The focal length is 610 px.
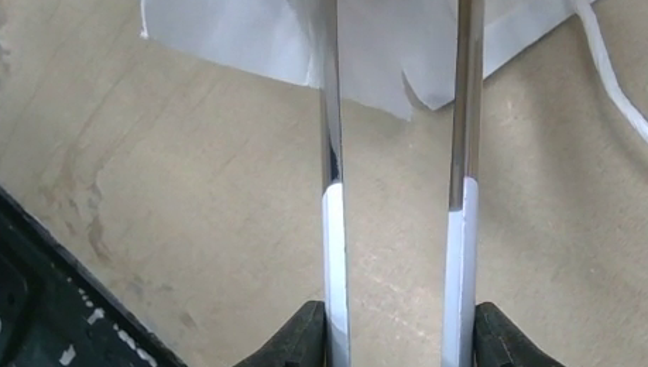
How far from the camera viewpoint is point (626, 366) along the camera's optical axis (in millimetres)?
181

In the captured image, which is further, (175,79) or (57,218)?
(57,218)

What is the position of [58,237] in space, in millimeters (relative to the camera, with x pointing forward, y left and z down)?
(338, 137, 30)

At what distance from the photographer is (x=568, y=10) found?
202mm

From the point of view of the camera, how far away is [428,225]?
8.80 inches

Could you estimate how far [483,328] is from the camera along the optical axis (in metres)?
0.117

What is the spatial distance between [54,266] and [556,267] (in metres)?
0.258

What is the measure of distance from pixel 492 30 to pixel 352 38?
0.185 feet

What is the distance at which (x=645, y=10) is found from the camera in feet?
0.618

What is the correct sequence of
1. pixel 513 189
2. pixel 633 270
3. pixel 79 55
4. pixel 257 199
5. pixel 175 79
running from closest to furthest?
pixel 633 270 < pixel 513 189 < pixel 257 199 < pixel 175 79 < pixel 79 55

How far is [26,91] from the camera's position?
360 mm

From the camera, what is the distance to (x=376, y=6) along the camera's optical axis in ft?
0.795

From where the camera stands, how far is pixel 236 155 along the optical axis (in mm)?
276

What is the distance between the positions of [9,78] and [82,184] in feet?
0.281

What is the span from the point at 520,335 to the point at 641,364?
0.315ft

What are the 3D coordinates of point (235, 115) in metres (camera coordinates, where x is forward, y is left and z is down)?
(0.278, 0.037, -0.029)

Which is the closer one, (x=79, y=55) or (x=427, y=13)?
(x=427, y=13)

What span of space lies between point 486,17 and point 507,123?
0.125 ft

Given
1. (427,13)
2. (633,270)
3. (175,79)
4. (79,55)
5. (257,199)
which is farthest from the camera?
(79,55)

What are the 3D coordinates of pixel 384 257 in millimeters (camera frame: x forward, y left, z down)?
(232, -24, 29)

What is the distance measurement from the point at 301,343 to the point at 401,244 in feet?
0.402

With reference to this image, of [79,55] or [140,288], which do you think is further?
[79,55]

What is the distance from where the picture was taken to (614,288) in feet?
0.609
